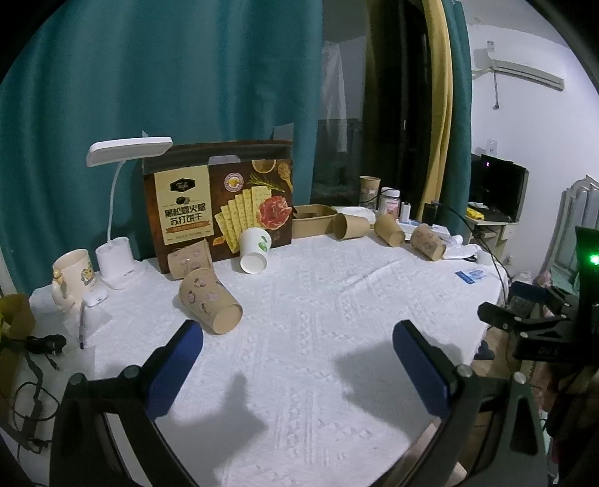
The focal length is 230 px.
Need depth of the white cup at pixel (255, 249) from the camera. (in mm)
approx. 454 mm
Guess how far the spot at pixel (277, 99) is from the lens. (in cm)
approx. 51.4 cm
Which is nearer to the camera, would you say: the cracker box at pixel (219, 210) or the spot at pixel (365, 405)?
the spot at pixel (365, 405)
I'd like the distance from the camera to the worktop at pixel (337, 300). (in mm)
approx. 402 mm
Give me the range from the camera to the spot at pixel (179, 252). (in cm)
approx. 41.8 cm
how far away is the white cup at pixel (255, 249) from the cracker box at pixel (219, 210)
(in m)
approx. 0.120 m
